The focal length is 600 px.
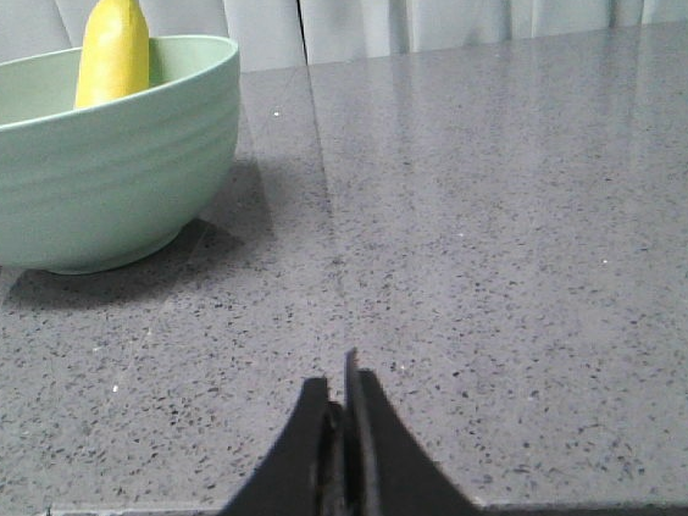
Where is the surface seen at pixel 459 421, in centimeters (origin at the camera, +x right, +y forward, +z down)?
(3.9, 20.7, 5.6)

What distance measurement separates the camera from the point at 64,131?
255 mm

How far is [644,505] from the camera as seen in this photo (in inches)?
6.83

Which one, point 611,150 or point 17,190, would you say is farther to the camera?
point 611,150

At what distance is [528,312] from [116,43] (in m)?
0.289

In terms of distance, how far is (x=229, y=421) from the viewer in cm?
22.1

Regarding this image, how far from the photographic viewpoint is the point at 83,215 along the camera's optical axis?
0.935 feet

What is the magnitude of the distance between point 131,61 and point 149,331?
0.184 metres

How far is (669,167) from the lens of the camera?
1.185 feet

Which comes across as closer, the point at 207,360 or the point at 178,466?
the point at 178,466

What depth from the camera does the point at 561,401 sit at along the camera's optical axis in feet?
0.688

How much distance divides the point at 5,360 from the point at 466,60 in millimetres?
552

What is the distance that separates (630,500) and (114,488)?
160 millimetres

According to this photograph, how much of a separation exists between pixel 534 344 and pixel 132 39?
29.8 centimetres

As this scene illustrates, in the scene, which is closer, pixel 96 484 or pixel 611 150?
pixel 96 484

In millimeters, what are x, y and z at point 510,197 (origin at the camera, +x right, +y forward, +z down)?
(97, 353, -36)

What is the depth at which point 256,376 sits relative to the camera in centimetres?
24.1

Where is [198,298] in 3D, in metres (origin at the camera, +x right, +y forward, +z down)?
(-0.073, 0.297, 0.020)

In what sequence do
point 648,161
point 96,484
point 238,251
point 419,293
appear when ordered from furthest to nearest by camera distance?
point 648,161
point 238,251
point 419,293
point 96,484

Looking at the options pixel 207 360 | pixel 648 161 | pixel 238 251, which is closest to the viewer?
pixel 207 360

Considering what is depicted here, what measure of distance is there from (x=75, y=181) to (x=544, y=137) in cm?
31.2

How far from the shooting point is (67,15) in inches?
28.51

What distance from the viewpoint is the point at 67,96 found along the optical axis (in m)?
0.418
